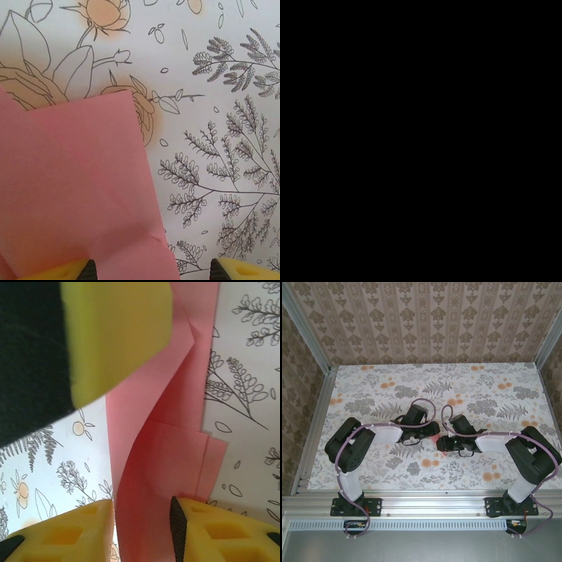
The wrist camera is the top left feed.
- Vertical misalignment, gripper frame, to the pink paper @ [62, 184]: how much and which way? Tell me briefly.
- Should be 2.8 centimeters up.
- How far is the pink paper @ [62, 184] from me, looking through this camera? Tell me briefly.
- The camera is 9.0 centimeters from the pink paper @ [62, 184].
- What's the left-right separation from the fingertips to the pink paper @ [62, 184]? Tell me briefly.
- Best guess: 3.0 centimeters left.
